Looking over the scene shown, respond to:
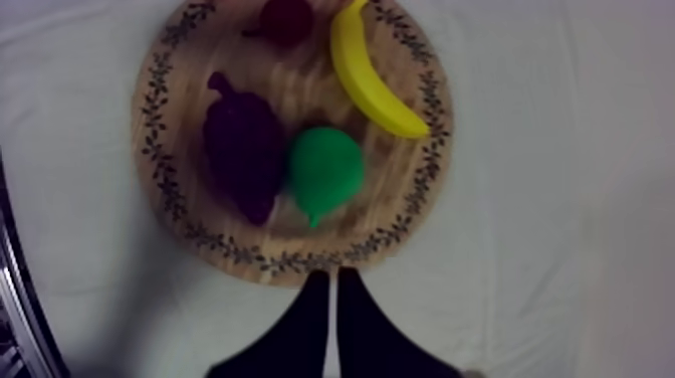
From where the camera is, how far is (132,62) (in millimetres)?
295

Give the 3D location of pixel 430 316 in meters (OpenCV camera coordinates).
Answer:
(0.093, 0.142, 0.420)

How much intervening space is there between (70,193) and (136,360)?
17.7 centimetres

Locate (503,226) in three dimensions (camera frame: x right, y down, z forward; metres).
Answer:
(0.182, 0.042, 0.432)

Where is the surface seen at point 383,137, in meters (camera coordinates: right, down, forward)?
(0.033, -0.051, 0.371)

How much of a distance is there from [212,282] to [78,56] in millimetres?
247

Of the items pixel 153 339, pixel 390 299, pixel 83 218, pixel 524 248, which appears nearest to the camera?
pixel 83 218

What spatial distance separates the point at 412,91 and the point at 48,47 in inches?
14.07

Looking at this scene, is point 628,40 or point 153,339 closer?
point 153,339

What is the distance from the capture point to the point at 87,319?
309 millimetres

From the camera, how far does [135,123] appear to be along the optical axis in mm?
297

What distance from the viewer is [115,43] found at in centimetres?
28.7

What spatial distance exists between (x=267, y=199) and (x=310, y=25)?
0.493 ft

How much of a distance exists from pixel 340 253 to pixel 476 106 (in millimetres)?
212

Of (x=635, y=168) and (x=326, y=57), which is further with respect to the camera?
(x=635, y=168)

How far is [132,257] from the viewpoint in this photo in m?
0.318

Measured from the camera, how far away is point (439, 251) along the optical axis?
16.13 inches

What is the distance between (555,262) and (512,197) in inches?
5.17

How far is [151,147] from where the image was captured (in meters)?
0.305

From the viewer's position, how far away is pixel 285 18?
298 millimetres

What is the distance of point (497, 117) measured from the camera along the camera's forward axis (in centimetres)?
40.8

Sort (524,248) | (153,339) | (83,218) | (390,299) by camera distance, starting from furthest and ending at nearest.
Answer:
(524,248), (390,299), (153,339), (83,218)

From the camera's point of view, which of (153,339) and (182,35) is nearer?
(182,35)
